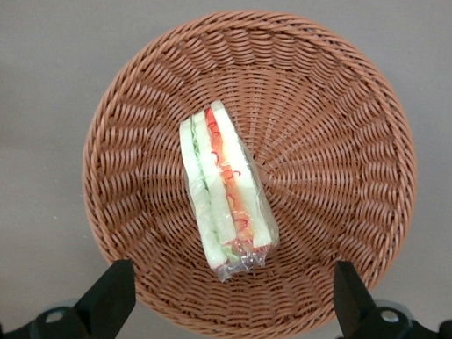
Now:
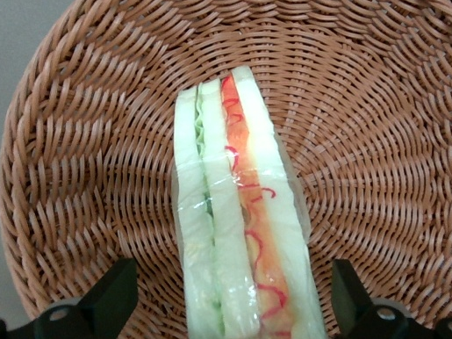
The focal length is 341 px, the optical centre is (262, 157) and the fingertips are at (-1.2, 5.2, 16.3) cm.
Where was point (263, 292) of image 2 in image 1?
[237, 222]
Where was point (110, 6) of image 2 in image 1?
[132, 81]
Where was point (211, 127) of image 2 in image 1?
[202, 142]
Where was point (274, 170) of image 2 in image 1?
[240, 160]
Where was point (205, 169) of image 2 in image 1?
[201, 166]
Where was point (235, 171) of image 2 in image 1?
[218, 164]
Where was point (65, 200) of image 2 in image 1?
[121, 201]
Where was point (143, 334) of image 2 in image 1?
[182, 279]
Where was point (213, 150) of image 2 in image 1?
[204, 155]
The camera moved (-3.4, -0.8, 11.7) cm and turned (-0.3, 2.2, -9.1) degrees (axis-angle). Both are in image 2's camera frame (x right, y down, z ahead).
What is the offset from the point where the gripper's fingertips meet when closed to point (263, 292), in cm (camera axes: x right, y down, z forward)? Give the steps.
Same point in image 1: (237, 222)
Lens distortion: small
Without the rotation = (237, 222) rotated by (0.3, -2.2, 9.1) degrees = (214, 215)
Parallax in y = 215 - 292 = -77 px
Pixels from centre = 215 - 157 = 58 px
Depth = (focal length × move down - pixels from centre × move ahead) / parallax = (341 × (-0.8) - 58 × 11.7) / (-77) = (-272.8 - 678.6) / (-77) = -951.4 / (-77) = 12.4 cm
Right of the camera = (x - centre x) × depth / focal length = (263 - 262) × 12.4 / 341 = 0.0 cm
Down from the camera = (y - centre y) × depth / focal length = (292 - 157) × 12.4 / 341 = 4.9 cm
Offset = (right, down, depth) - fingertips = (0.0, 4.9, 12.4) - (-1.2, 5.2, 16.3) = (1.2, -0.3, -3.9) cm
Between the fingers? maybe
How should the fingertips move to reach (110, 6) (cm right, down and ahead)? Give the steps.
Same point in image 1: (132, 81)
Lens distortion: small
Without the rotation = (132, 81) rotated by (0.3, -2.2, 9.1) degrees = (131, 57)
Parallax in y = 57 - 6 = 51 px
Pixels from centre = 57 - 157 = -100 px
Depth = (focal length × move down - pixels from centre × move ahead) / parallax = (341 × (-0.8) - (-100) × 11.7) / 51 = (-272.8 - (-1170)) / 51 = 897.2 / 51 = 17.6 cm
Right of the camera = (x - centre x) × depth / focal length = (110 - 262) × 17.6 / 341 = -7.8 cm
Down from the camera = (y - centre y) × depth / focal length = (6 - 157) × 17.6 / 341 = -7.8 cm
Offset = (right, down, depth) - fingertips = (-7.8, -7.8, 17.6) - (-1.2, 5.2, 16.3) = (-6.6, -13.0, 1.3) cm
Between the fingers? no
